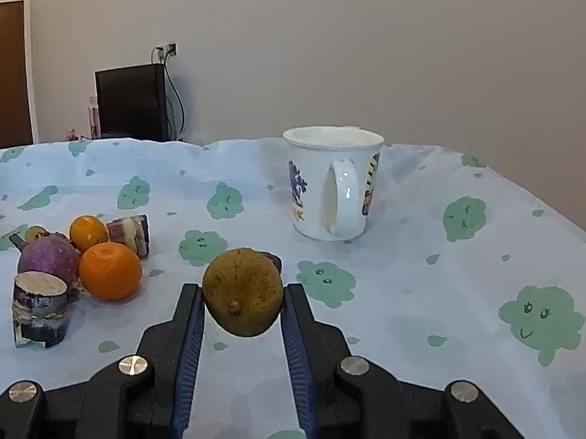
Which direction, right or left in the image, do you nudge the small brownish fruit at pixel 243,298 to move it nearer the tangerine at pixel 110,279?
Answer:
Left.
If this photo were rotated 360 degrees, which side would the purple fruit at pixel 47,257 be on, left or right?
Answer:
Left.
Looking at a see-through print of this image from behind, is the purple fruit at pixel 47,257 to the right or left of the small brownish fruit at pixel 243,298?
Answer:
Right.
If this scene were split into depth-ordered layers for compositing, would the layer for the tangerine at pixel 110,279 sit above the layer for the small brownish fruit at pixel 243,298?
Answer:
No.
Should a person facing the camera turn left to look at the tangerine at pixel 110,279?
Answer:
No.
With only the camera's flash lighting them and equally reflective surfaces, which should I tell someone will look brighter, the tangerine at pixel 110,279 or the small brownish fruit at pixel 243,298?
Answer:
The small brownish fruit.
